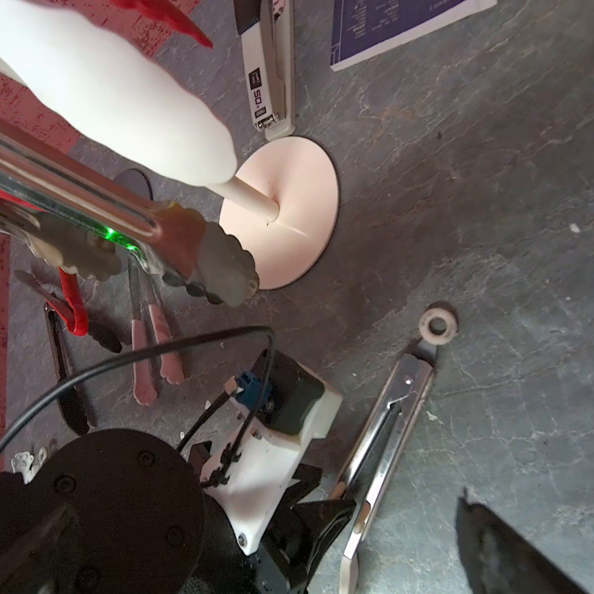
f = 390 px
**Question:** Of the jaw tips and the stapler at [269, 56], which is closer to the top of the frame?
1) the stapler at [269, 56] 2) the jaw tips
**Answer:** 1

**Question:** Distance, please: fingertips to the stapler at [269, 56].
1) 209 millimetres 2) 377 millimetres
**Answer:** 2

